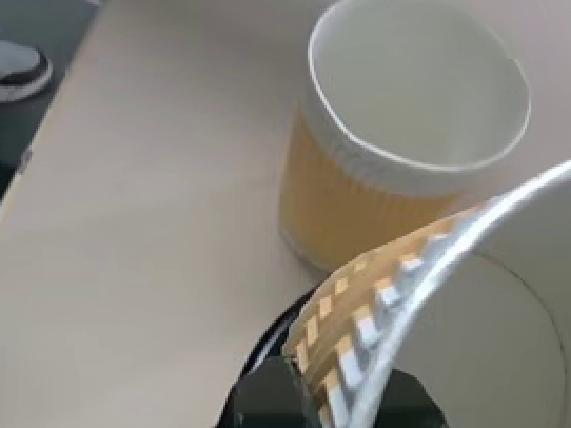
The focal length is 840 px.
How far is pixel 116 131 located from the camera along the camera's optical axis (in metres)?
0.332

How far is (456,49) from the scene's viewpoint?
0.973 feet

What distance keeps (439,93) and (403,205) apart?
0.054 m

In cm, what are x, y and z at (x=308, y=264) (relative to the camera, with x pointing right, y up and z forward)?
(0.9, -2.0, 31.9)

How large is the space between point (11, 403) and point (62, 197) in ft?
0.272

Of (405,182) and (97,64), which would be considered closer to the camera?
(405,182)

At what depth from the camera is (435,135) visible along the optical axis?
307 mm

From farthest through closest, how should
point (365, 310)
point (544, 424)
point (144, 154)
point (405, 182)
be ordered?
point (144, 154) > point (405, 182) > point (544, 424) > point (365, 310)

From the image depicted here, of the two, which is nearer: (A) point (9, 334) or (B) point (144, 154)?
(A) point (9, 334)

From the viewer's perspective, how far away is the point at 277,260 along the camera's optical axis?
0.317 m

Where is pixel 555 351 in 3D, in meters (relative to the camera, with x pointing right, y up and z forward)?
(0.049, -0.025, 0.154)

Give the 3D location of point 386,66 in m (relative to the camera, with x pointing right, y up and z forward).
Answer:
(0.035, 0.051, 0.303)

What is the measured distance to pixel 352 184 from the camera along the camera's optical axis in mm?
269

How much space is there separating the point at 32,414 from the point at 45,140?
112 millimetres

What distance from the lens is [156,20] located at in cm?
37.0

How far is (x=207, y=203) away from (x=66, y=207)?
0.054 metres

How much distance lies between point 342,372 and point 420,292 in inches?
0.40

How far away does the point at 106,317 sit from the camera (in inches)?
11.31

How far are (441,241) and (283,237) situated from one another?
241mm

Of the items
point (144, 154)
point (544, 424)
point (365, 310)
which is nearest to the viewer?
point (365, 310)

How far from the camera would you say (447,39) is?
29.7 cm

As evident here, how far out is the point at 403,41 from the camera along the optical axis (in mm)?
300

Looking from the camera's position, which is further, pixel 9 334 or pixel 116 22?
pixel 116 22
